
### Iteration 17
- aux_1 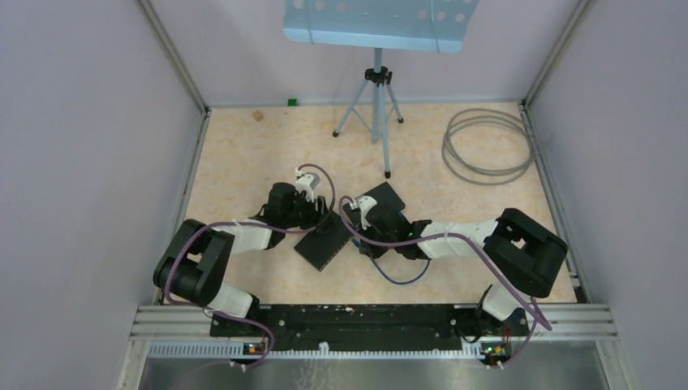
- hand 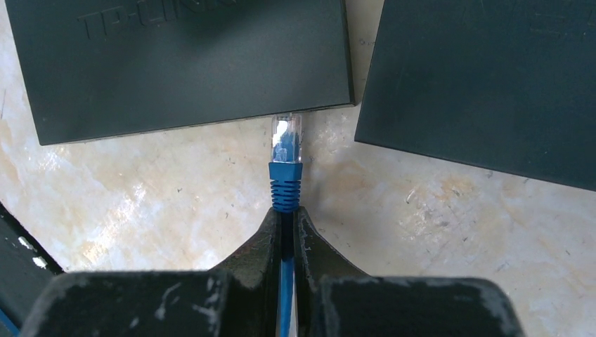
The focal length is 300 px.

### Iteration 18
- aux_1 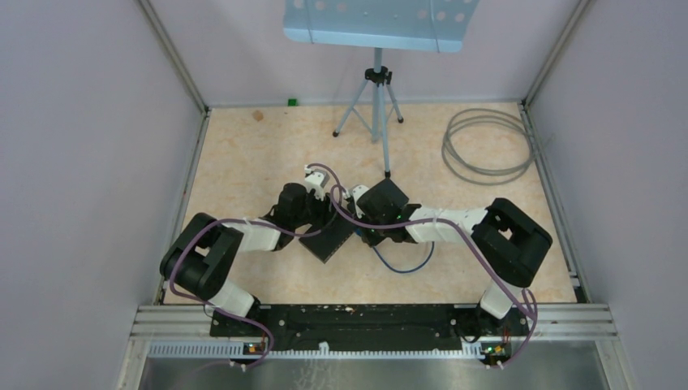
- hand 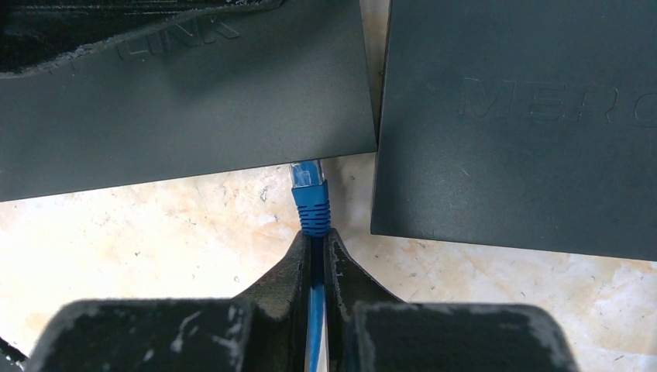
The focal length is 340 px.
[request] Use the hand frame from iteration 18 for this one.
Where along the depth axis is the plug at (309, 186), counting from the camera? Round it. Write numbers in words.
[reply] Thirteen centimetres.
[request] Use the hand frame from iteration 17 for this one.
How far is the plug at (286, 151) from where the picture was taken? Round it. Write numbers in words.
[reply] Thirteen centimetres.
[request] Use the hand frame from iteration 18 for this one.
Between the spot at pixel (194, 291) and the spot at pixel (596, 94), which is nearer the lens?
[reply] The spot at pixel (596, 94).
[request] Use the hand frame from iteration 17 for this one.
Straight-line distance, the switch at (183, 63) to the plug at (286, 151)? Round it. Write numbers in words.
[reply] Six centimetres.
